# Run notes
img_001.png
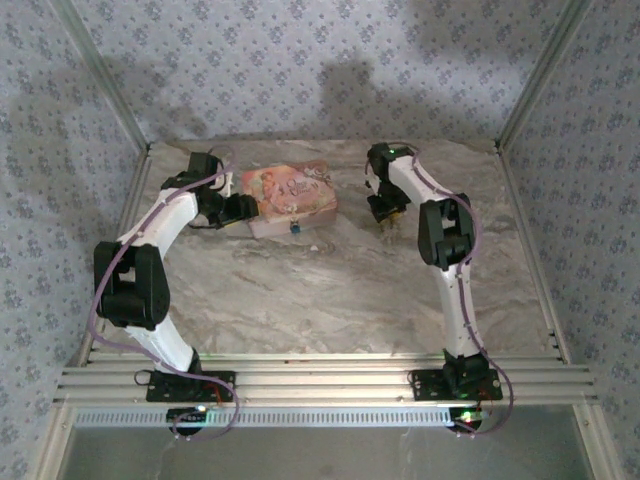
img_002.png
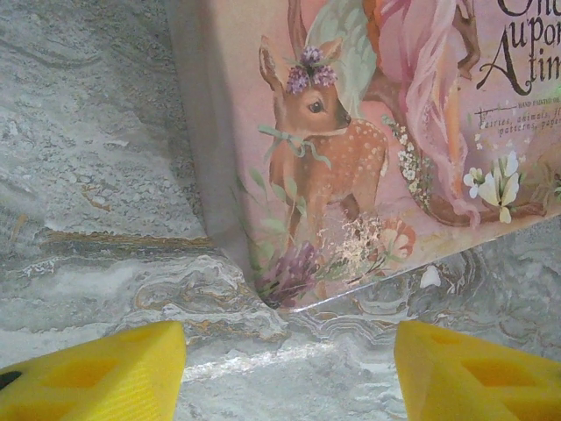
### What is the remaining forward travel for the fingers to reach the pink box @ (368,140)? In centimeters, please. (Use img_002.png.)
5.2 cm

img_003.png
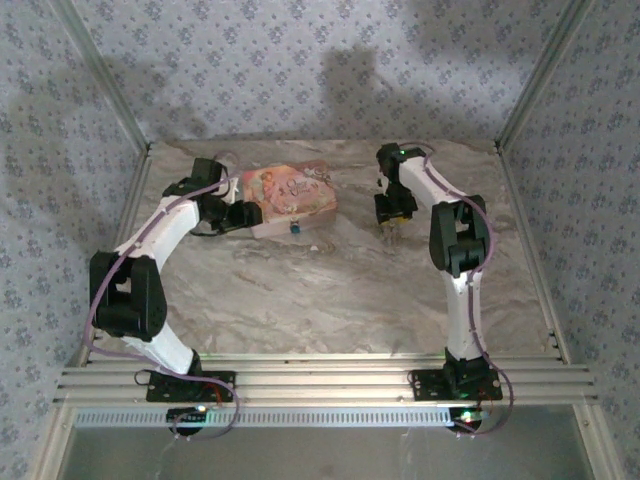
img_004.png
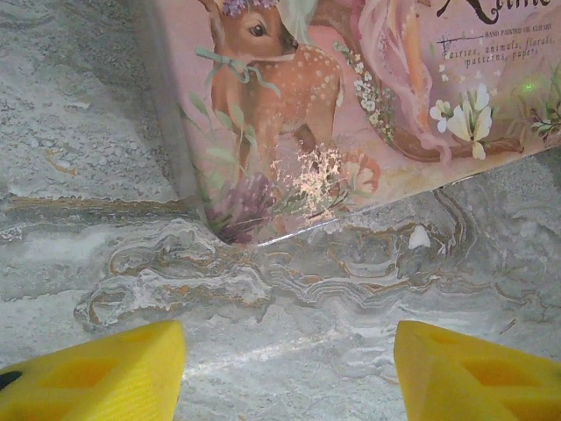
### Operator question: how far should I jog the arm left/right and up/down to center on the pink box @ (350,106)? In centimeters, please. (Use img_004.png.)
right by 2.2 cm, up by 5.2 cm

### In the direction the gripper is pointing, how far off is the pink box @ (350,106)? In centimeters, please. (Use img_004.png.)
5.9 cm

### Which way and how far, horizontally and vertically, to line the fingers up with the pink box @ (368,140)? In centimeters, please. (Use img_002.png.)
right by 2.8 cm, up by 4.2 cm

